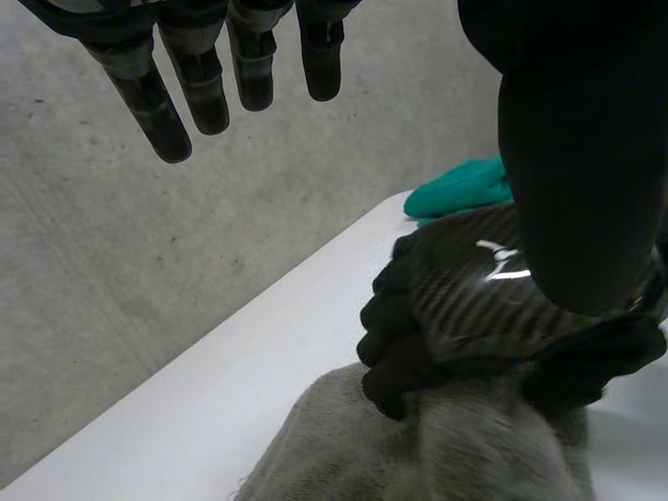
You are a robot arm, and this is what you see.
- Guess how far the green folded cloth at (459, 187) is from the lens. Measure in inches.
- ~24.1 inches.
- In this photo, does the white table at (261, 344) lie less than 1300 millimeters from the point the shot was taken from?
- Yes.
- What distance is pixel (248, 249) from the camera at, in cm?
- ~76.8 centimeters.
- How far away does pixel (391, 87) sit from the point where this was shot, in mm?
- ~1033 millimeters.
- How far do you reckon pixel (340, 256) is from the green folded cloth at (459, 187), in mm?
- ~252 millimeters.
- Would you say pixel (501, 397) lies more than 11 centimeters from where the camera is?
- Yes.
